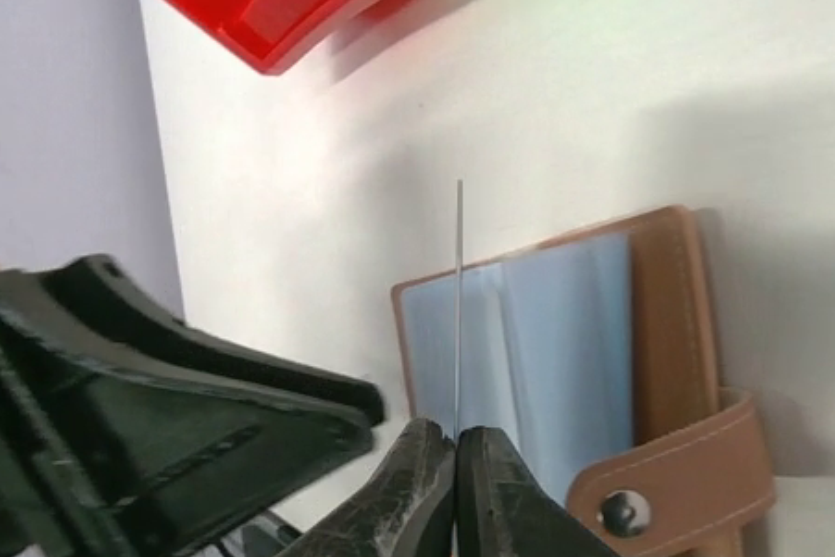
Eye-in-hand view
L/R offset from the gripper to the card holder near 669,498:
4 centimeters right
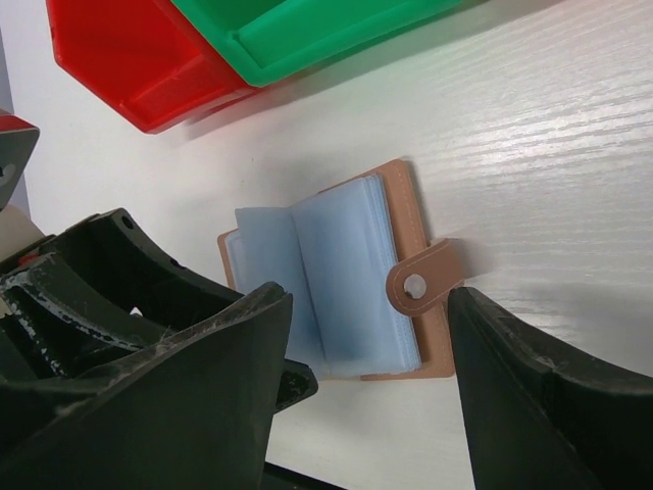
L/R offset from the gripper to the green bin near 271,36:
4 centimeters left
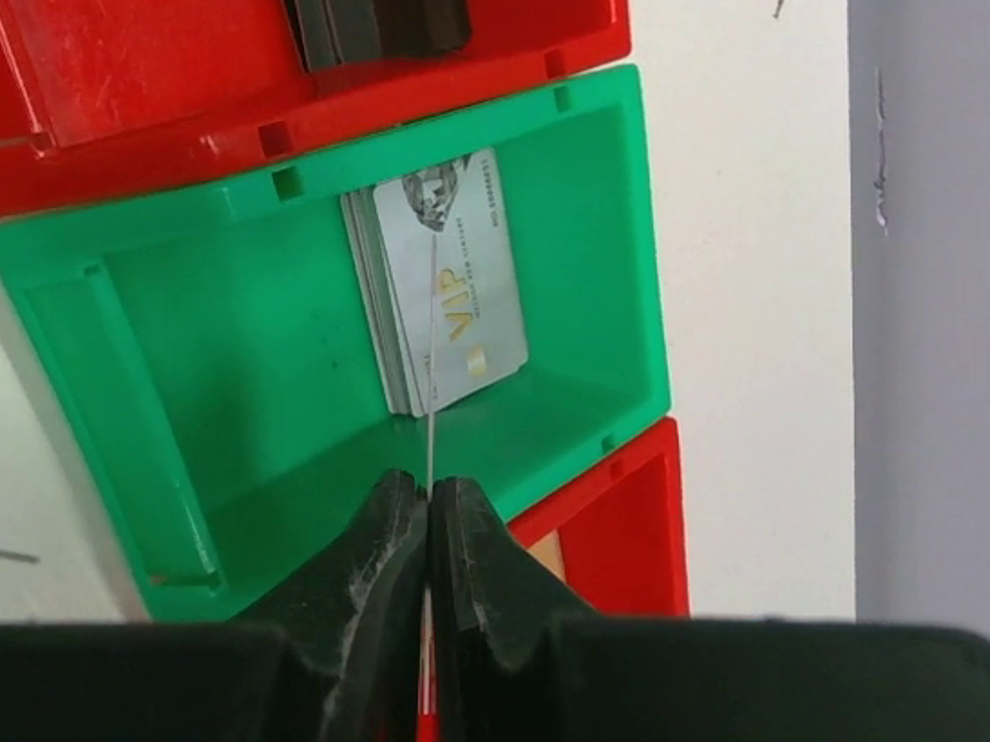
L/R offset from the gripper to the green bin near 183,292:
8 centimeters left
